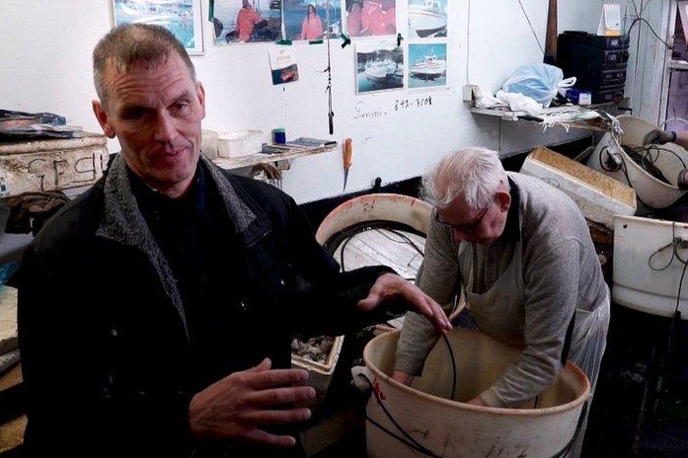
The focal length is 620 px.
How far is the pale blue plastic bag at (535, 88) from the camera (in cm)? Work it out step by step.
Opposite edges: (510, 74), (557, 91)
Physical size ≈ 32.0 cm
Apparent size = √((557 - 510)² + (91 - 74)²) = 50 px
Depth = focal length × physical size / apparent size = 620 × 32.0 / 50 = 396.8 cm
